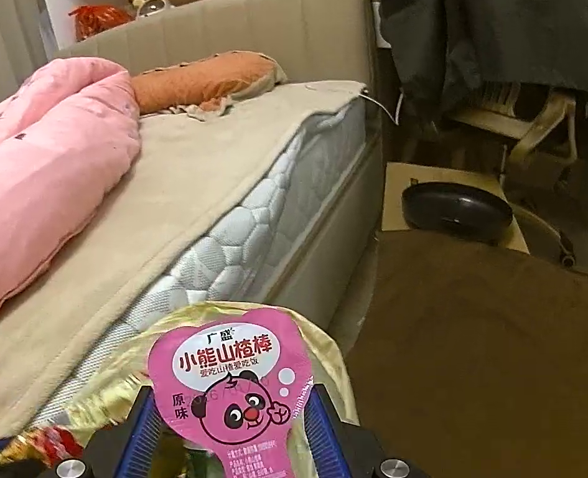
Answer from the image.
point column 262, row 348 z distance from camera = 11 cm
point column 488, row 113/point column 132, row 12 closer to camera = point column 488, row 113
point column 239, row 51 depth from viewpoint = 115 cm
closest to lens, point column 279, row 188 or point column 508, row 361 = point column 508, row 361
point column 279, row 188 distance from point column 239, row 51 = 83 cm
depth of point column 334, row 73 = 111 cm
